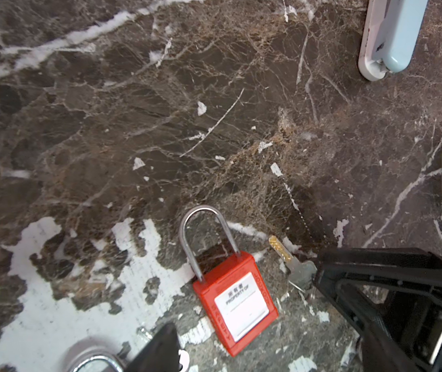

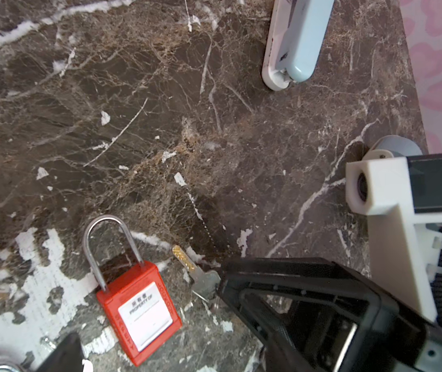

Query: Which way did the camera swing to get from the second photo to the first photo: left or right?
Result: left
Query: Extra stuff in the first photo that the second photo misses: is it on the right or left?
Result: left
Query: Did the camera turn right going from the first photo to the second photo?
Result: yes
